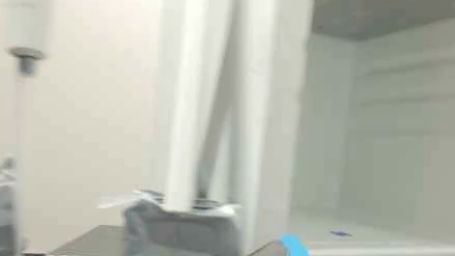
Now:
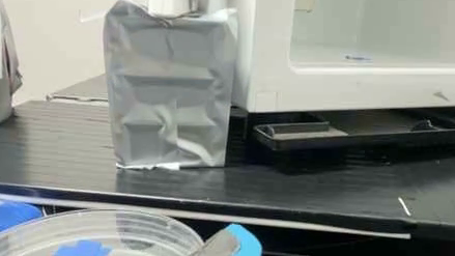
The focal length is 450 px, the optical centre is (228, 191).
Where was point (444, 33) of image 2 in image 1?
[412, 209]
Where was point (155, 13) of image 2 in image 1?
[170, 210]
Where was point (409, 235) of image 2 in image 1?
out of view
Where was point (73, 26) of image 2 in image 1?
[69, 177]
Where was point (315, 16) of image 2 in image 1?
[297, 184]
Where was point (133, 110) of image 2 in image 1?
out of view
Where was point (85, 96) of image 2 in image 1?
[83, 255]
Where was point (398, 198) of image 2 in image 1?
out of view
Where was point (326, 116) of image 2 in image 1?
out of view
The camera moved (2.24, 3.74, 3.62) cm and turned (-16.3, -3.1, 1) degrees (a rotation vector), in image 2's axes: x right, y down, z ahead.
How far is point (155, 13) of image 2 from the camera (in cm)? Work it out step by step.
Same point in image 1: (170, 210)
Lens distortion: small
With the camera's turn undone = (170, 210) rotated by (16.3, 3.1, -1) degrees = (193, 81)
Disparity in y = 81 - 13 = 68 px
Pixels from centre = 81 - 191 = -110 px
Depth = (focal length * move down - pixels from centre * move ahead) / disparity = (450 * 3.74 - (-110) * 3.62) / 68 = (1683 - (-398.2)) / 68 = 2081.2 / 68 = 30.6 cm
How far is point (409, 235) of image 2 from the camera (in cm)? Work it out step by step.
Same point in image 1: out of view, so can't triangulate
Estimated depth ~ 28.7 cm
